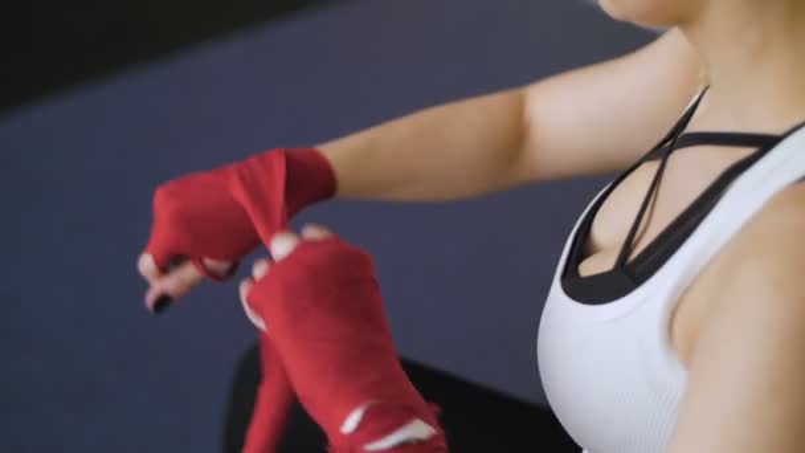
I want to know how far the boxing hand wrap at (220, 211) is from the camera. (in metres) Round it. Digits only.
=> 1.08
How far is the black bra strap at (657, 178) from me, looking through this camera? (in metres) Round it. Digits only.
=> 1.01
